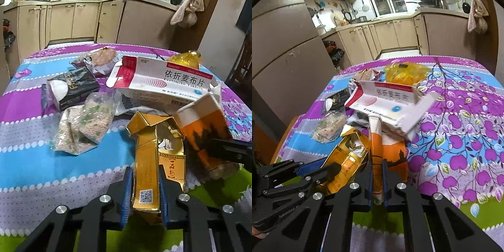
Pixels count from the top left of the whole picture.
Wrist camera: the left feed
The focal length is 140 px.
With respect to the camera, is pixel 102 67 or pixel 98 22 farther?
pixel 98 22

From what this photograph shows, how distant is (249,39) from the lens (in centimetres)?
86.1

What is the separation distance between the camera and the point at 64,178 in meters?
0.118

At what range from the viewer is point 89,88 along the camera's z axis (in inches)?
7.13

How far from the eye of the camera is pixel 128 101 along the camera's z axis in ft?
0.520

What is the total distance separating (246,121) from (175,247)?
1.009 feet

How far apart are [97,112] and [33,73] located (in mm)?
221

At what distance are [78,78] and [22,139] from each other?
0.107 meters

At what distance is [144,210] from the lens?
8.9 cm

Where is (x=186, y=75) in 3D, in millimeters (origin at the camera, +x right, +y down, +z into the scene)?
(69, -60, 149)

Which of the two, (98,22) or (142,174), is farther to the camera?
(98,22)

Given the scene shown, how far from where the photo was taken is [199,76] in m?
0.145

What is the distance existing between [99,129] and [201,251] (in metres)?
0.118

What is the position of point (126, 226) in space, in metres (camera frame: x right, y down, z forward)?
(-0.002, 0.081, 0.097)

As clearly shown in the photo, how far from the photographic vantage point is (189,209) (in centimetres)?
5.9

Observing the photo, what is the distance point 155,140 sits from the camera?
12.0cm

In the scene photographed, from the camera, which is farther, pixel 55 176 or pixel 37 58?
pixel 37 58

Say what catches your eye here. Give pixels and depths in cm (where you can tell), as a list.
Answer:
- yellow plastic wrapper [184, 59]: 15.6 cm
- crinkled clear plastic bag [82, 127]
- gold cigarette pack [146, 169]: 11.0 cm
- tabletop [14, 150]
- black packet [73, 87]: 17.3 cm
